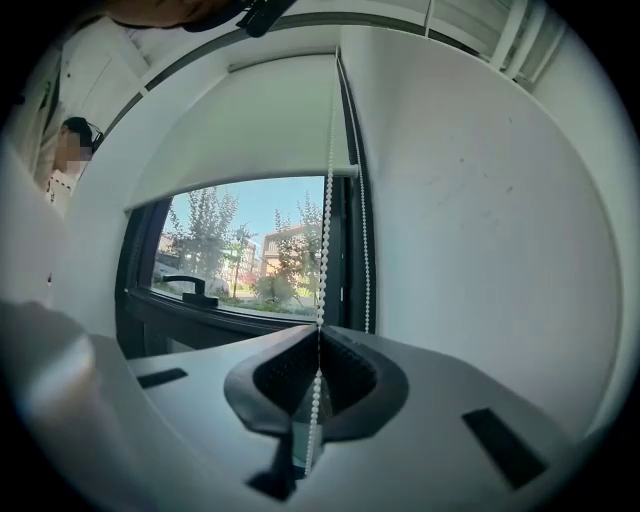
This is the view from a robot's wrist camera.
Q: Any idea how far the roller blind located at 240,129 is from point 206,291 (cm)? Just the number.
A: 42.6
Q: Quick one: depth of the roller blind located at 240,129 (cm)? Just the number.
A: 29.4
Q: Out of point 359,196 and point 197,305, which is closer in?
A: point 359,196
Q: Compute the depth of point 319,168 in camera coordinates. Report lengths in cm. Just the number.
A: 24.4
